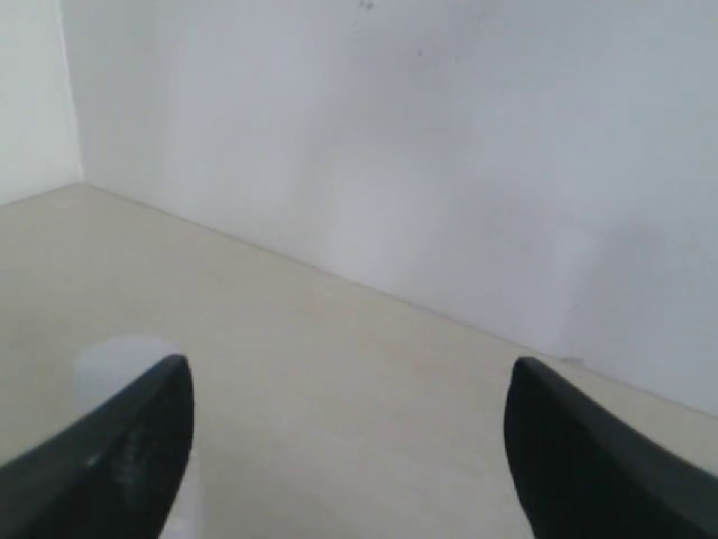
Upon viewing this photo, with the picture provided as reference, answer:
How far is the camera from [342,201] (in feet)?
2.155

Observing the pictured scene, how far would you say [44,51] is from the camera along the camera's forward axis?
827 millimetres

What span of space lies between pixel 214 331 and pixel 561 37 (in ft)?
1.453

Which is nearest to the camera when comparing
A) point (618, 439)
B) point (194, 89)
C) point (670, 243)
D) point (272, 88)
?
point (618, 439)

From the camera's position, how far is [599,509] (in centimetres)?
8.1

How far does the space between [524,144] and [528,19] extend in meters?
0.108

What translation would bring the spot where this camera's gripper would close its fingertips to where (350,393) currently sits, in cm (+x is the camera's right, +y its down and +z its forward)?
(-0.6, 10.9, 40.8)

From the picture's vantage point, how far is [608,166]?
0.491 meters

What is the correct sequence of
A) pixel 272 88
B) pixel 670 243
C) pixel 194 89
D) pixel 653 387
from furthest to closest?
1. pixel 194 89
2. pixel 272 88
3. pixel 653 387
4. pixel 670 243

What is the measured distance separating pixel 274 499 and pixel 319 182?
0.363m

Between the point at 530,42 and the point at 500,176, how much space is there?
0.410 ft

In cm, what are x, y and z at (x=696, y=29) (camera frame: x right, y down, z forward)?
(25.7, -16.4, 42.3)

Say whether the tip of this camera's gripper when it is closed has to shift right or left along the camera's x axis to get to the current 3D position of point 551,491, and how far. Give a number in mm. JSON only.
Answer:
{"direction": "right", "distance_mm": 35}

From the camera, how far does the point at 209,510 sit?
406 mm

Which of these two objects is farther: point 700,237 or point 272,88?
point 272,88

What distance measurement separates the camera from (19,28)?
2.585 feet

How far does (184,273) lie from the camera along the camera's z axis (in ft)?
2.330

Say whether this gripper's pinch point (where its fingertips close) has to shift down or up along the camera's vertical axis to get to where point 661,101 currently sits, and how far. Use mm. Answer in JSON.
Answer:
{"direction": "up", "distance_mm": 149}

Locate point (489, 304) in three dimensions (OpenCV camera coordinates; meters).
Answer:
(0.145, 0.064, 0.605)

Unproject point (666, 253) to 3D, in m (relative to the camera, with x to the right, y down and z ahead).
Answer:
(0.273, 0.007, 0.493)

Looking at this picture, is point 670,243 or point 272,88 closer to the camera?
point 670,243

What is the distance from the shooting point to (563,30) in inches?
18.54

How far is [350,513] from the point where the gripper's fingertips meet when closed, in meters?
0.336

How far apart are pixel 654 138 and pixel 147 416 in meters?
0.482

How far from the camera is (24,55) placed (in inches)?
31.69

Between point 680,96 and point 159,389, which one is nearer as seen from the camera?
point 159,389

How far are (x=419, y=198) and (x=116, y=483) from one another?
21.13 inches
